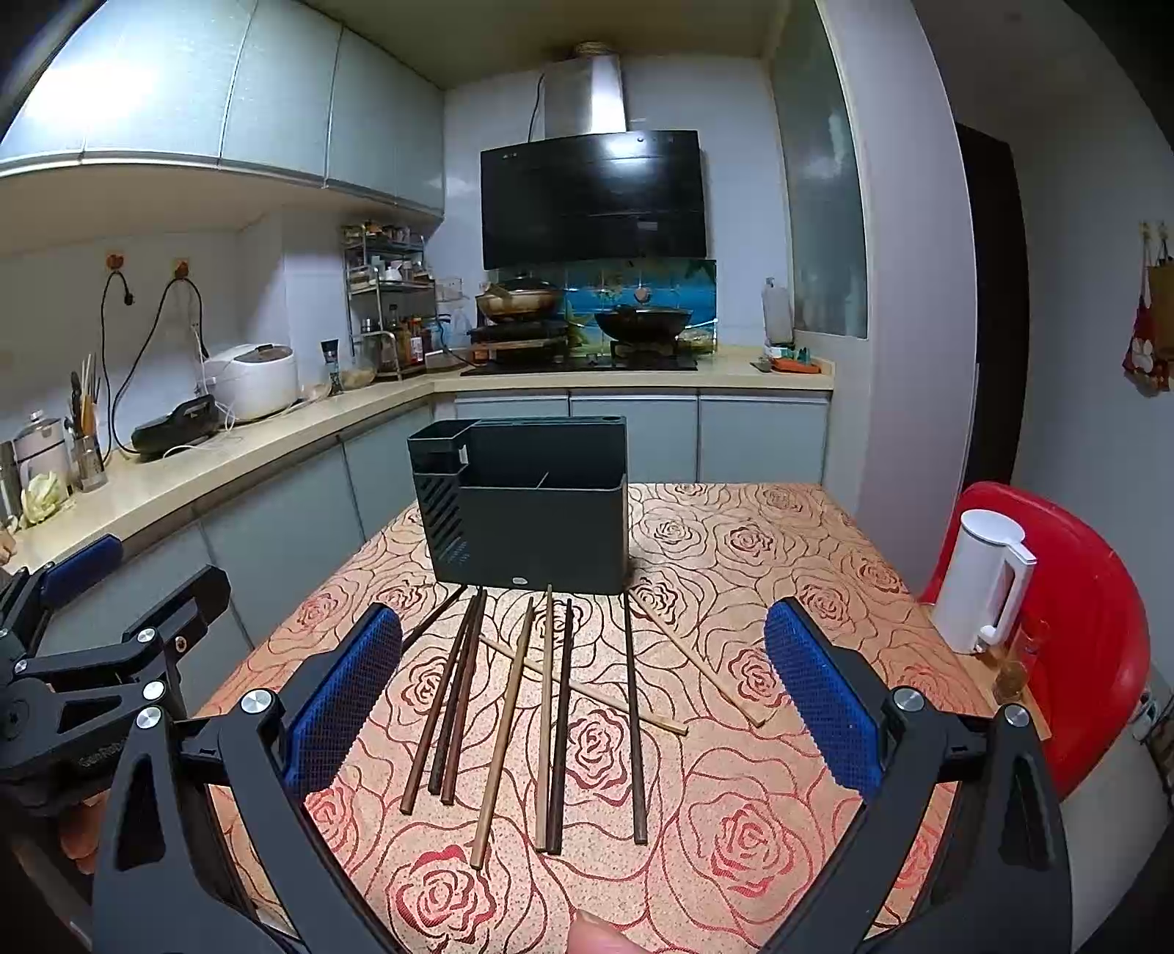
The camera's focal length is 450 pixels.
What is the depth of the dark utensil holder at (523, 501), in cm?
45.8
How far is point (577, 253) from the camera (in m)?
1.524
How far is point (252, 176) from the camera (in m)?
0.707
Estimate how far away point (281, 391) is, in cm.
104.9
